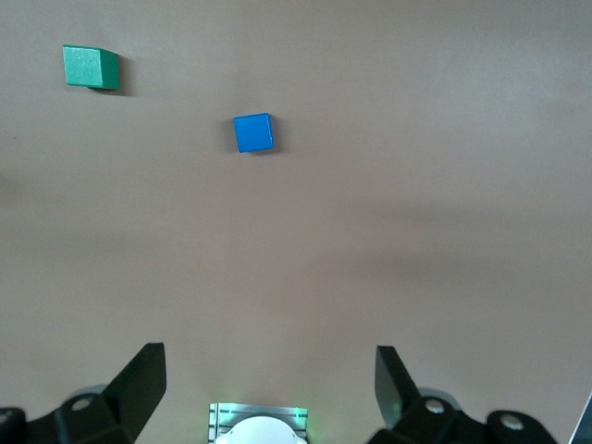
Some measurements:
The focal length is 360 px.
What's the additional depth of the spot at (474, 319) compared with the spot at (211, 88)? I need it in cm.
13.8 cm
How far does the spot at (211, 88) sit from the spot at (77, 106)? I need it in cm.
20.3 cm
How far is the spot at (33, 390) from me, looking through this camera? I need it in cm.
67.4 cm
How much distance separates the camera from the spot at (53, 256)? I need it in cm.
59.7 cm
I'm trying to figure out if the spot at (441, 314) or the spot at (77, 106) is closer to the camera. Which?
the spot at (77, 106)
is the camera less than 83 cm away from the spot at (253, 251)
yes
